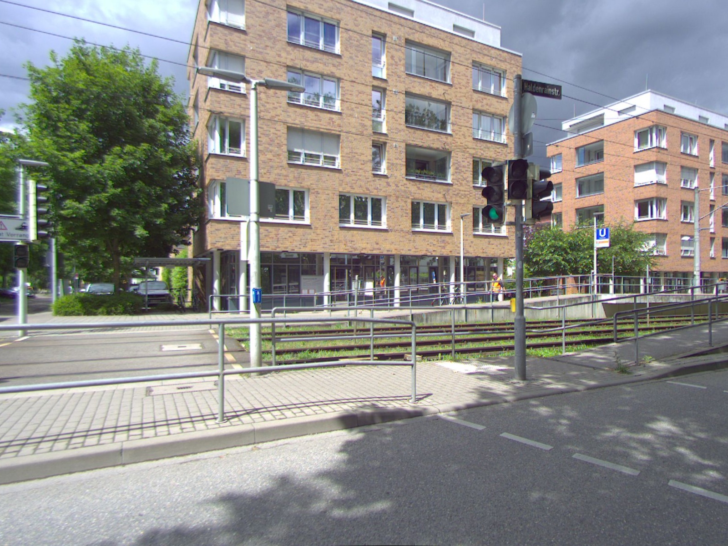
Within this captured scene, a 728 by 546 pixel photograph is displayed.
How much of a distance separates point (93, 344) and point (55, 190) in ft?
38.6

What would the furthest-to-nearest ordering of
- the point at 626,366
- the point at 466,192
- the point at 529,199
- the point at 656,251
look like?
the point at 656,251, the point at 466,192, the point at 626,366, the point at 529,199

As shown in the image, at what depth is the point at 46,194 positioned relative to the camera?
1741 cm

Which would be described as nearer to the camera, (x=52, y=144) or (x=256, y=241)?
(x=256, y=241)

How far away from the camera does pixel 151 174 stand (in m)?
19.5

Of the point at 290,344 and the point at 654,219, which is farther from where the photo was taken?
the point at 654,219

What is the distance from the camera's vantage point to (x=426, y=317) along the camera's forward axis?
53.7 ft

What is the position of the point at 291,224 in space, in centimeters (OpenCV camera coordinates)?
(-338, -217, 2148)

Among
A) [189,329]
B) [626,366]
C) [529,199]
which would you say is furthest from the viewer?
[189,329]

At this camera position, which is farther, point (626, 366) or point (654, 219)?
point (654, 219)

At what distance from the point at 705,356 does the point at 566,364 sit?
8.29ft

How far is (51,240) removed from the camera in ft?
63.8

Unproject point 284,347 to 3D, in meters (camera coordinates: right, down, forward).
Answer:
(-1.63, 1.47, 9.33)

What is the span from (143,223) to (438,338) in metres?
16.3

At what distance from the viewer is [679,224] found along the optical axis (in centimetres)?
3598

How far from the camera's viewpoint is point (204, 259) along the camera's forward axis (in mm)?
23697

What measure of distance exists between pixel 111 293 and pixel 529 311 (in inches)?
701

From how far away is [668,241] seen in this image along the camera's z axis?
3515 centimetres

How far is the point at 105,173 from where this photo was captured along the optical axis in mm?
18018

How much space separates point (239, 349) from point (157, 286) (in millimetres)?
18593

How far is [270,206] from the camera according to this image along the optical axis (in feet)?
22.3

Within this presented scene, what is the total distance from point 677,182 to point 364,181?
97.3 feet

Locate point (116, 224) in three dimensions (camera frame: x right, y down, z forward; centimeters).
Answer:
(-1009, -193, 1901)
